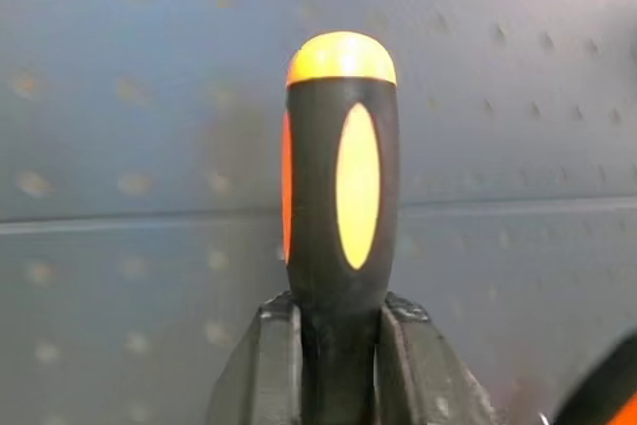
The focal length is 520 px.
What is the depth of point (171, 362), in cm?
16.3
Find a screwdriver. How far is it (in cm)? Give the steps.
Position in the image: (341, 179)
Edges: (283, 237), (393, 237)
Apparent size = 393 - 283 = 110 px
Physical size ≈ 2.4 cm
Distance from the camera = focal length · physical size / apparent size = 520 · 2.4 / 110 = 11.3 cm
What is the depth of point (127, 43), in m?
0.131
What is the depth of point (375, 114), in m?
0.102
